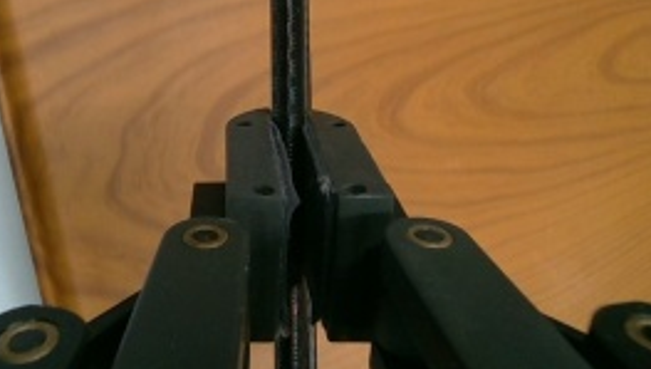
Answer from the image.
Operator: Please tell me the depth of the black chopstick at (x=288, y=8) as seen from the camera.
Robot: Around 9.1cm.
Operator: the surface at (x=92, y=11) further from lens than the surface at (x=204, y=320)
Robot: Yes.
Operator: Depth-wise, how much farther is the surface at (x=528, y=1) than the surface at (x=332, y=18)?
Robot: Around 6.0cm.
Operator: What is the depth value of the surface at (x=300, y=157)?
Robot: Around 9.4cm.
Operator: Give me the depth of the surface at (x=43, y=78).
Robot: Around 14.2cm.
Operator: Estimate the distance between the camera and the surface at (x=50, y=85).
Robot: Around 14.2cm.
